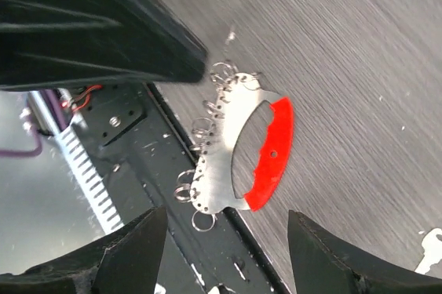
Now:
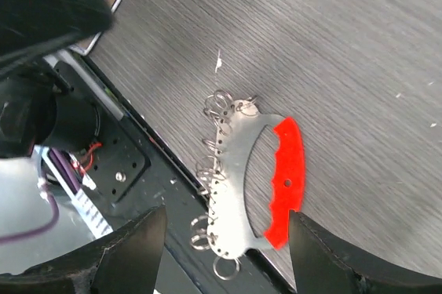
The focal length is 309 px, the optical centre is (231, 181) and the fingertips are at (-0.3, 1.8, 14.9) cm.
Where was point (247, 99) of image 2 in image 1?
[251, 74]
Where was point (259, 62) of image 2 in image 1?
[268, 43]
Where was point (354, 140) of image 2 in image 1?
[337, 128]
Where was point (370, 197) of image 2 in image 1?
[342, 178]
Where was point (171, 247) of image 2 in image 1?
[152, 196]
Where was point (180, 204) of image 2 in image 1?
[170, 157]
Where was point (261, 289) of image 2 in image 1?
[231, 245]
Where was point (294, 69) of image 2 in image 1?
[298, 56]
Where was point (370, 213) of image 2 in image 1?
[338, 192]
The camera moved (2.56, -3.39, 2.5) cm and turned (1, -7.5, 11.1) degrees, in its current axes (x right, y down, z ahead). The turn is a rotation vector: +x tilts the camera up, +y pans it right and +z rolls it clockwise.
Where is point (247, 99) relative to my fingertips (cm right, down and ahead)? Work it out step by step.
In image 1: (251, 74)
Lens distortion: small
Corrected for the turn = (251, 74) rotated by (-1, 7.5, -11.1) degrees = (271, 73)
Disparity in y = 73 − 99 = -26 px
Pixels from centre = 73 − 181 = -108 px
Depth = (focal length × move down − pixels from centre × move ahead) ÷ disparity = (309 × (-3.39) − (-108) × 2.5) ÷ (-26) = (-1047.51 − (-270)) ÷ (-26) = -777.51 ÷ (-26) = 29.9 cm
Right of the camera = (x − centre x) × depth ÷ focal length = (247 − 231) × 29.9 ÷ 309 = 1.5 cm
Down from the camera = (y − centre y) × depth ÷ focal length = (99 − 181) × 29.9 ÷ 309 = -7.9 cm
From the fingertips = (right, down, depth) − fingertips = (1.5, -7.9, 29.9) − (-0.3, 1.8, 14.9) = (1.8, -9.7, 15.0) cm
If I closed now, would that point be between the fingertips? no
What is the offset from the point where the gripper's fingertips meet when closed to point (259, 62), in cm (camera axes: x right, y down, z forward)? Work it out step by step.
In image 1: (268, 43)
Lens distortion: small
Corrected for the turn = (268, 43) rotated by (-1, 7.5, -11.1) degrees = (282, 38)
Disparity in y = 38 − 62 = -24 px
Pixels from centre = 38 − 181 = -143 px
Depth = (focal length × move down − pixels from centre × move ahead) ÷ disparity = (309 × (-3.39) − (-143) × 2.5) ÷ (-24) = (-1047.51 − (-357.5)) ÷ (-24) = -690.01 ÷ (-24) = 28.8 cm
Right of the camera = (x − centre x) × depth ÷ focal length = (259 − 231) × 28.8 ÷ 309 = 2.6 cm
Down from the camera = (y − centre y) × depth ÷ focal length = (62 − 181) × 28.8 ÷ 309 = -11.1 cm
From the fingertips = (right, down, depth) − fingertips = (2.6, -11.1, 28.8) − (-0.3, 1.8, 14.9) = (2.9, -12.9, 13.9) cm
If I closed now, would that point be between the fingertips? no
